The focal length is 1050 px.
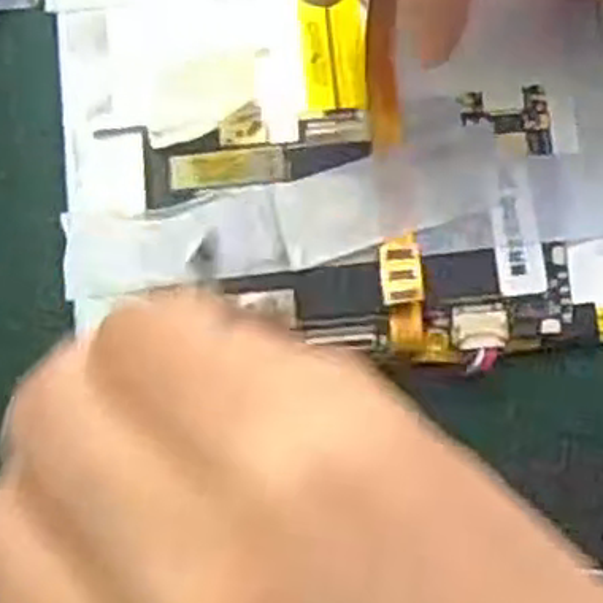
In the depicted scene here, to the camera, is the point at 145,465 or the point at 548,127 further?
the point at 548,127

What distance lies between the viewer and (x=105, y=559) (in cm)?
13.2

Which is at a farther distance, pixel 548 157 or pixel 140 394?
pixel 548 157

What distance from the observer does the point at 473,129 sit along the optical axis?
0.239 metres

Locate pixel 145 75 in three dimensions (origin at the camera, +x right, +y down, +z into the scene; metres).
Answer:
(-0.037, -0.054, 0.248)

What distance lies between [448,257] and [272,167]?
45mm

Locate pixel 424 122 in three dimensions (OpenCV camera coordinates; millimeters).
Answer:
(28, -41, 240)

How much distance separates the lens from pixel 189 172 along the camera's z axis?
24.1cm

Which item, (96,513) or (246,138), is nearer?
(96,513)

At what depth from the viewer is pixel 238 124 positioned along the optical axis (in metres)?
0.243

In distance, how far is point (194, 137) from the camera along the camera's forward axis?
24.2 cm

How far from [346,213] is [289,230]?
0.013m

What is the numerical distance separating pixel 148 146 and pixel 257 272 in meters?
0.040

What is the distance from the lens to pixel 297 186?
238mm

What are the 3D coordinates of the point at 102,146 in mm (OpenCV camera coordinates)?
(-46, -36, 245)

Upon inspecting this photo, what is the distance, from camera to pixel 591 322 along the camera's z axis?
0.232 meters

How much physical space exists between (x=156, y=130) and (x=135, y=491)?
0.129m

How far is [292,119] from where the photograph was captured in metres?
0.244

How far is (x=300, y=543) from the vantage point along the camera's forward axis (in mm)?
122

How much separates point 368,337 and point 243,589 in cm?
11.6
